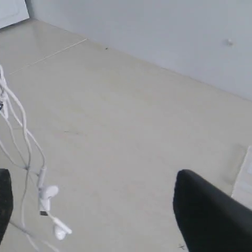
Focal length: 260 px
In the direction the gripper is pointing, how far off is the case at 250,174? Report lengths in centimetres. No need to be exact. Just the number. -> 28
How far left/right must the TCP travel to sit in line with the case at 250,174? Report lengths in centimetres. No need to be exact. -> 27 right
